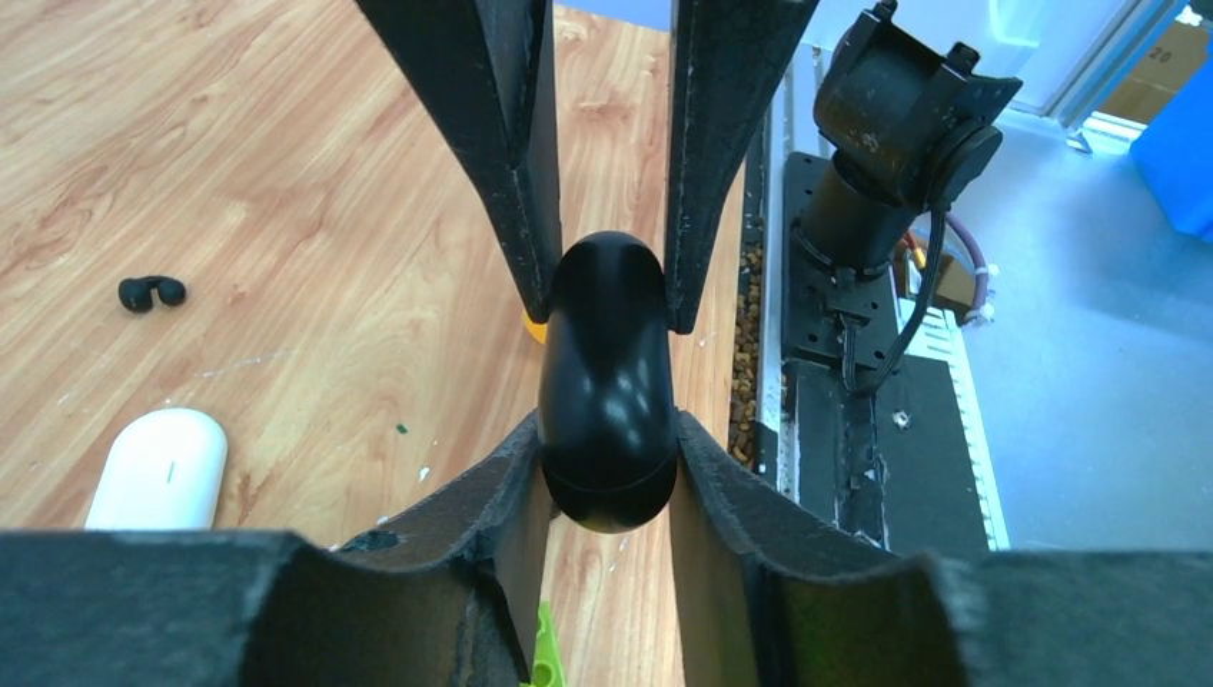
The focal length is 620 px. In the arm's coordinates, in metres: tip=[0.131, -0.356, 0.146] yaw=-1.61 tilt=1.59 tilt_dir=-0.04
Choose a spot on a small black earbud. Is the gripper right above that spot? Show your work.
Small black earbud: pixel (132, 286)
Spot straight below the gripper: (611, 421)
Error right in the image ≈ -0.217 m
Error up in the image ≈ 0.128 m
Image right, in the arm's axes = (cos(yaw), sin(yaw)) = (cos(-1.61), sin(-1.61)) = (-0.039, -0.999)
Image up, in the arm's axes = (-sin(yaw), cos(yaw)) = (0.999, -0.039)
Move = error right * image right + error up * image up = -0.217 * (-0.039, -0.999) + 0.128 * (0.999, -0.039) = (0.136, 0.212) m
New position = tip + move = (0.131, -0.356) + (0.136, 0.212) = (0.267, -0.144) m
Distance to move = sqrt(0.136^2 + 0.212^2) = 0.252 m
Lined up (within 0.02 m)? 0.252 >= 0.02, so no
